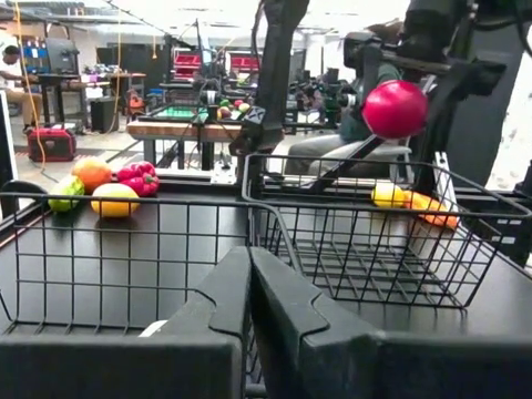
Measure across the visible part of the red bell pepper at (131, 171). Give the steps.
Physical span ≈ 7.6 cm
Opposite edges: (117, 174), (153, 167)
Apparent span = sqrt((153 - 117)^2 + (174 - 167)^2) = 37 px
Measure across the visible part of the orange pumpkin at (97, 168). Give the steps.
Physical span ≈ 6.2 cm
Opposite edges: (80, 178), (107, 164)
Apparent span = sqrt((107 - 80)^2 + (178 - 164)^2) = 30 px
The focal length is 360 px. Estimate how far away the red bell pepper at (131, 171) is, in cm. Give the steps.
Depth = focal length * physical span / apparent span = 360 * 7.6 / 37 = 73.9 cm
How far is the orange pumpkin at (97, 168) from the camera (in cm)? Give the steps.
Depth = focal length * physical span / apparent span = 360 * 6.2 / 30 = 74.4 cm
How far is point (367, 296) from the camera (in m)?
0.420
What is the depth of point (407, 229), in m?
0.606
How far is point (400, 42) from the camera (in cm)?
43.4
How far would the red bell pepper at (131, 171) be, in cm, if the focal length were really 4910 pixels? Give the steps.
Depth = focal length * physical span / apparent span = 4910 * 7.6 / 37 = 1008.5 cm
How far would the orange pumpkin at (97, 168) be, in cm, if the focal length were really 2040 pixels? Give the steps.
Depth = focal length * physical span / apparent span = 2040 * 6.2 / 30 = 421.6 cm
